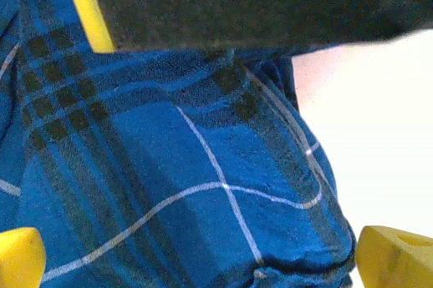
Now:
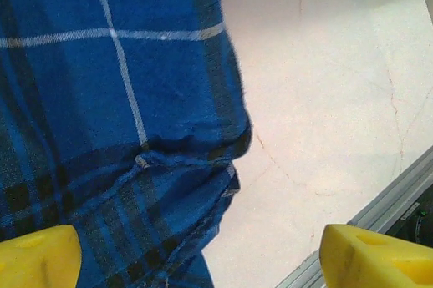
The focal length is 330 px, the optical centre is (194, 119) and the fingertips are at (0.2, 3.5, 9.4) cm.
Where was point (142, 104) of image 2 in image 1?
[255, 233]
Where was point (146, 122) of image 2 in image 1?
[260, 245]
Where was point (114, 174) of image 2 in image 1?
out of view
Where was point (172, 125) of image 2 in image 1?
[285, 251]
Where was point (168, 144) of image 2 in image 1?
[283, 263]
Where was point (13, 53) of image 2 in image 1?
[151, 224]
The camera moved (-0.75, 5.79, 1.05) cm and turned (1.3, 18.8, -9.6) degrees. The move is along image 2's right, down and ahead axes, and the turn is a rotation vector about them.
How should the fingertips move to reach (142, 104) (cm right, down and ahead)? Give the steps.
Same point in image 1: (255, 233)
Lens distortion: small
Corrected for the turn = (255, 233) rotated by (-1.3, -18.8, 9.6) degrees = (125, 241)
Disparity in y = 241 - 104 = 137 px
Pixels from centre = 241 - 119 = 122 px
Depth = (focal length * move down - pixels from centre * move ahead) / disparity = (330 * 5.79 - 122 * 1.05) / 137 = (1910.7 - 128.1) / 137 = 1782.6 / 137 = 13.0 cm
Right of the camera = (x - centre x) * depth / focal length = (142 - 194) * 13.0 / 330 = -2.0 cm
Down from the camera = (y - centre y) * depth / focal length = (104 - 119) * 13.0 / 330 = -0.6 cm
From the fingertips = (right, down, depth) - fingertips = (-2.0, -0.6, 13.0) - (0.2, 3.5, 9.4) = (-2.2, -4.1, 3.6) cm
Between the fingers? no
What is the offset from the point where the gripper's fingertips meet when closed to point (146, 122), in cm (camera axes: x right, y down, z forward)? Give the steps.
Same point in image 1: (260, 245)
Lens distortion: small
Corrected for the turn = (260, 245) rotated by (-1.3, -18.8, 9.6) degrees = (128, 254)
Disparity in y = 254 - 122 = 132 px
Pixels from centre = 254 - 119 = 135 px
Depth = (focal length * move down - pixels from centre * move ahead) / disparity = (330 * 5.79 - 135 * 1.05) / 132 = (1910.7 - 141.75) / 132 = 1768.95 / 132 = 13.4 cm
Right of the camera = (x - centre x) * depth / focal length = (146 - 194) * 13.4 / 330 = -1.9 cm
Down from the camera = (y - centre y) * depth / focal length = (122 - 119) * 13.4 / 330 = 0.1 cm
From the fingertips = (right, down, depth) - fingertips = (-1.9, 0.1, 13.4) - (0.2, 3.5, 9.4) = (-2.1, -3.4, 4.0) cm
Between the fingers? no
